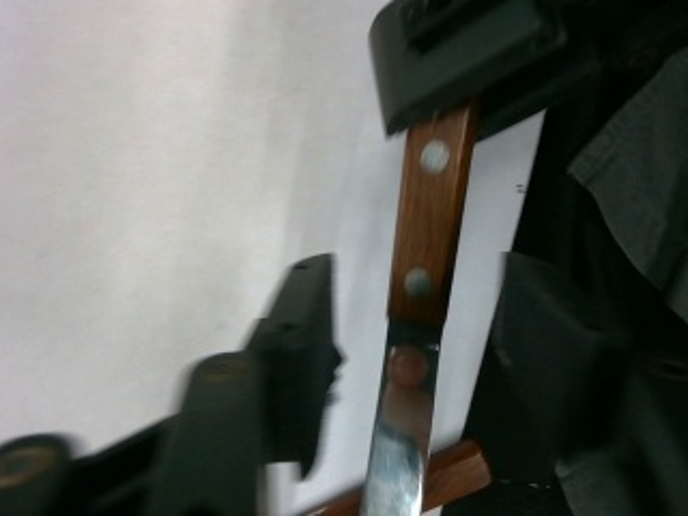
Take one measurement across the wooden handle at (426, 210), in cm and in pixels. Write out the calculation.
True span ≈ 1.2 cm
Edges: (400, 206), (462, 216)
Apparent span = √((462 - 400)² + (216 - 206)²) = 63 px
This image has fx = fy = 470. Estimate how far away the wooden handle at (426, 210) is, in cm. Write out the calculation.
Distance from the camera = focal length · true span / apparent span = 470 · 1.2 / 63 = 9.0 cm
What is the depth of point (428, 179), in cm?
8.6
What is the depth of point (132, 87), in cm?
13.4
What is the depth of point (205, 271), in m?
0.145
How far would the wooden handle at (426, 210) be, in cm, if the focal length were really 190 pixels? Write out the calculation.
Distance from the camera = focal length · true span / apparent span = 190 · 1.2 / 63 = 3.6 cm
